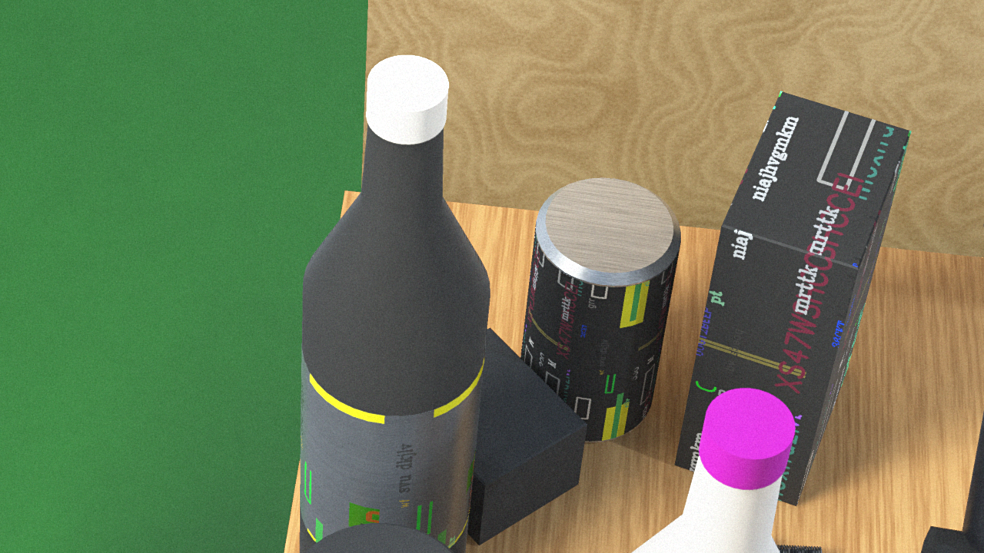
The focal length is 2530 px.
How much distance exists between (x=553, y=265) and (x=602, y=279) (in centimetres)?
2.3

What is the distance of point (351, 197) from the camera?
1307mm

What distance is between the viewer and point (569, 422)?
115.7 cm

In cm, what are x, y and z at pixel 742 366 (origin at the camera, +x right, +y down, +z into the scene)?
(11.3, 4.1, 113.6)

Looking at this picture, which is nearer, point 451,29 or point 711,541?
point 711,541

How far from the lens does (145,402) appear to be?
2.087 m

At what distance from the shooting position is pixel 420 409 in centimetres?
102.2

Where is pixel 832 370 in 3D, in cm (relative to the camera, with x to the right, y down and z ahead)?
(15.0, 4.2, 111.6)

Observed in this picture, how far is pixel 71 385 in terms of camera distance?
82.43 inches

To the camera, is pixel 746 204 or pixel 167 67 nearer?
pixel 746 204

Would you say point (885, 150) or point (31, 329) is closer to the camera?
point (885, 150)

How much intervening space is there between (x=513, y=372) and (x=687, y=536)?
30.8 cm

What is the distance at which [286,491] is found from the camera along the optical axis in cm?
203.6

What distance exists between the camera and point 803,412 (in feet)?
3.748

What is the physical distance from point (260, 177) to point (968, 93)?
90.5 cm

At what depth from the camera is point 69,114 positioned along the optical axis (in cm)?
230.1

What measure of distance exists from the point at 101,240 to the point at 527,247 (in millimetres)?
979

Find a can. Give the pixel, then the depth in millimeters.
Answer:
[601, 299], 1127 millimeters
